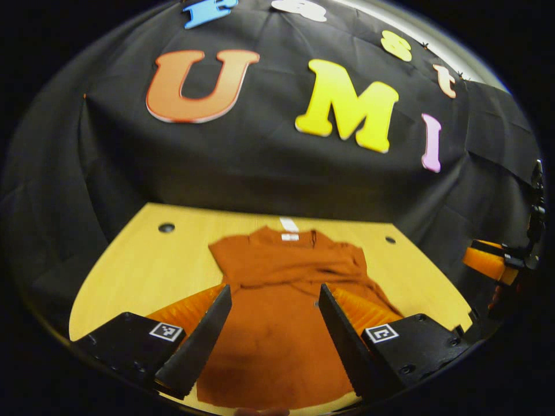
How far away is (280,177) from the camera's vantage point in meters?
0.58

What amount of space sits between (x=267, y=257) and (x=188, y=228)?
0.973 feet

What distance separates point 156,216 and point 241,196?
0.33m

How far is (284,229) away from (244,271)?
28.0 centimetres

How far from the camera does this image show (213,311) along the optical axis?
0.10m

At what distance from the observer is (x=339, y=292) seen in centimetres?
12.4

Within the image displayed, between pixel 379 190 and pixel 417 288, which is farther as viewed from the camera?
pixel 379 190

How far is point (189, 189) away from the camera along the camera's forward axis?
0.58 meters

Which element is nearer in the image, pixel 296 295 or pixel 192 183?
pixel 296 295

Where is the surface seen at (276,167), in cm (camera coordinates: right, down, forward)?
(-0.5, -14.3, 55.7)

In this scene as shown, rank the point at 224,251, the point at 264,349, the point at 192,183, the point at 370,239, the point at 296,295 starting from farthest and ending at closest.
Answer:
the point at 370,239, the point at 192,183, the point at 224,251, the point at 296,295, the point at 264,349

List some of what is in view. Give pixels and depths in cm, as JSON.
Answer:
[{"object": "rust-orange garment", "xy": [276, 323], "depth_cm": 29.1}, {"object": "wooden table", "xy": [143, 271], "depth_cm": 34.1}]

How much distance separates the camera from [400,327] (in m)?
0.06

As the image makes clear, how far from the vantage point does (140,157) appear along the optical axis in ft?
1.51

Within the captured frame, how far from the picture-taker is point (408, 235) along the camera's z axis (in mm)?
835

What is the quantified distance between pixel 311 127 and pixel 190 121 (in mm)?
358

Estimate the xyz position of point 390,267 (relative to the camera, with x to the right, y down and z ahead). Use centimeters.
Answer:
(38.6, 22.8, 51.7)

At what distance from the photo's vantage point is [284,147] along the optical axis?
52.2cm
